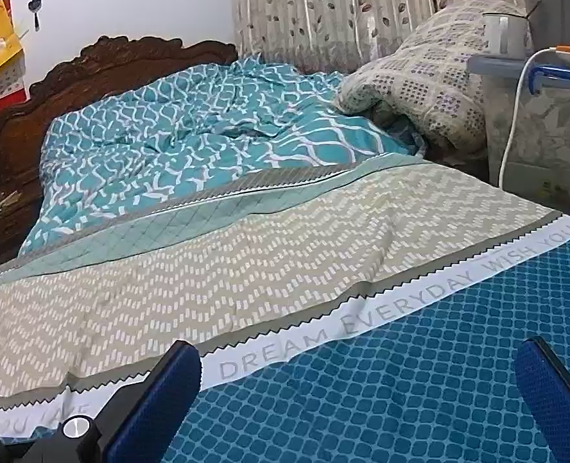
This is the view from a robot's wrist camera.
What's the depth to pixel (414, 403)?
24.8 cm
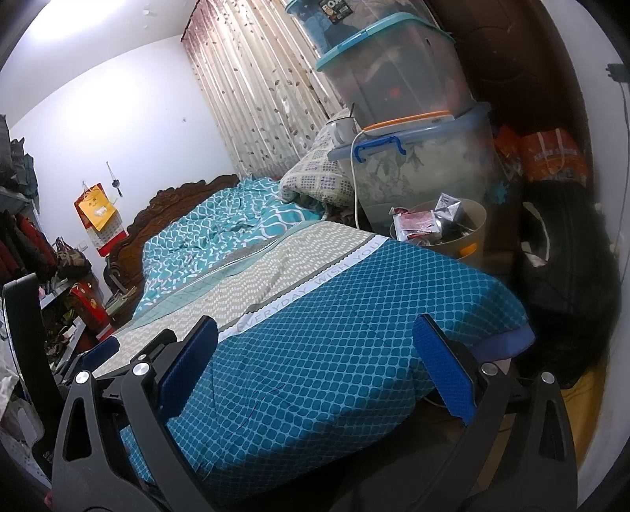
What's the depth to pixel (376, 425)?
21.1 cm
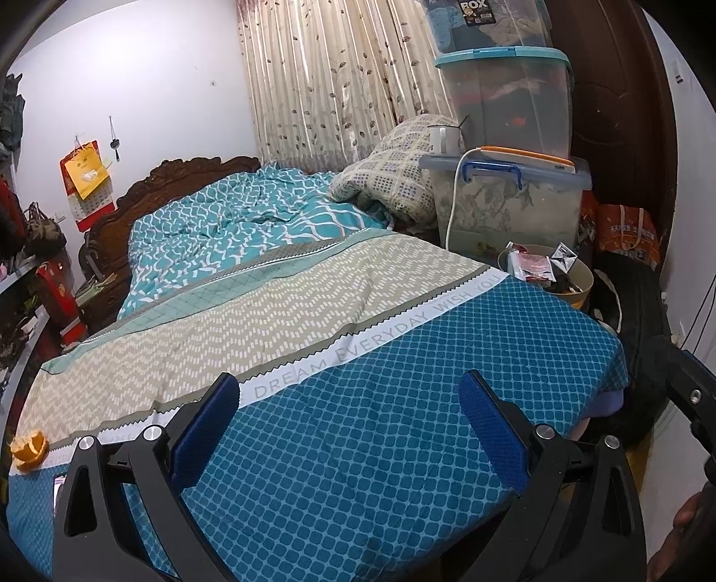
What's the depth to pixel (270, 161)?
232.2 cm
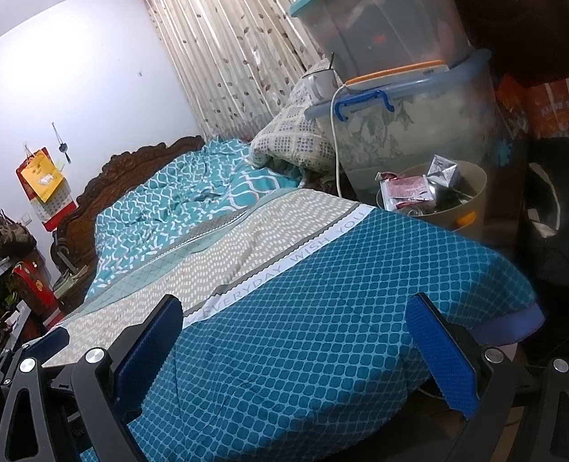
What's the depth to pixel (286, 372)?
25.7 cm
